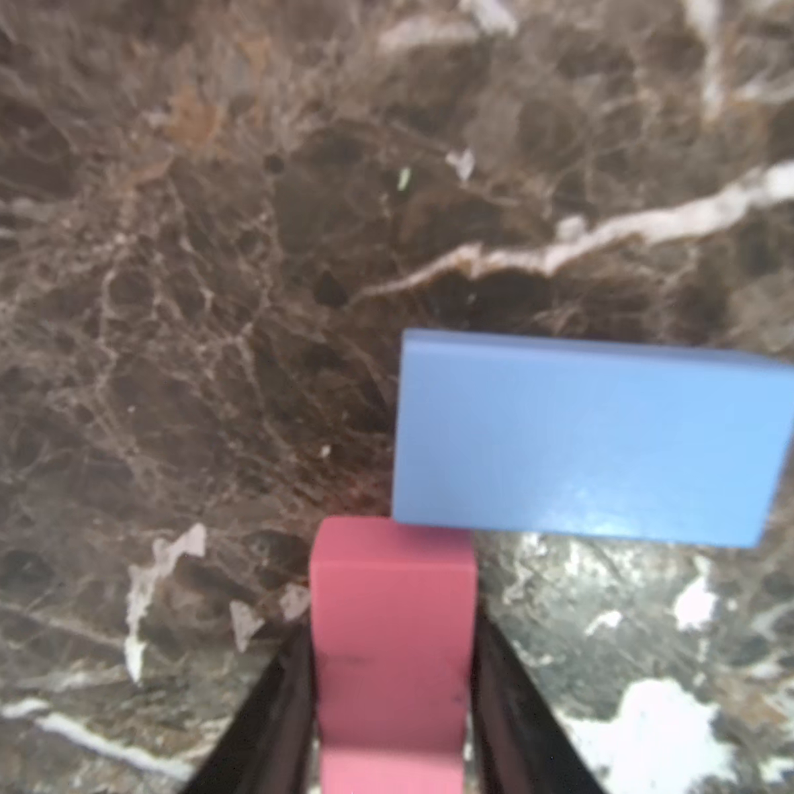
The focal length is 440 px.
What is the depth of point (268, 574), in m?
0.09
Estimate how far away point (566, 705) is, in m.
0.10
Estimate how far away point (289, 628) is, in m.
0.10
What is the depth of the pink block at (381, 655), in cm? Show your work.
Actual size ≈ 2.8 cm
Opposite edges: (315, 655), (471, 655)
Size in the image = 471 − 315 = 156 px
Distance = focal length × actual size / size in the image = 440 × 2.8 / 156 = 7.9 cm
